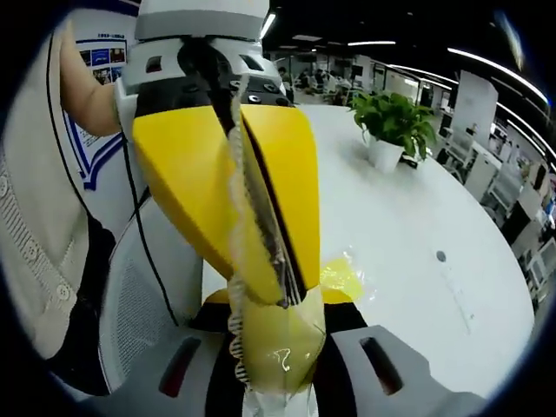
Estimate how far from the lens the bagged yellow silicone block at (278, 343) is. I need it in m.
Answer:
It's roughly 0.054 metres from the lens.
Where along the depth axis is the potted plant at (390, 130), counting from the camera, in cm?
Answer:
The camera is 51.9 centimetres from the potted plant at (390, 130).
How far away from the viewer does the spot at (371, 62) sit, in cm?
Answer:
The depth is 378.9 centimetres.
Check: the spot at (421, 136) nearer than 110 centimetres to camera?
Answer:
yep
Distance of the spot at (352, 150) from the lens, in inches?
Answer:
Around 31.2 inches.
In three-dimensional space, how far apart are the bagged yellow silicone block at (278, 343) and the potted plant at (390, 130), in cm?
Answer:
They're about 68.4 centimetres apart.
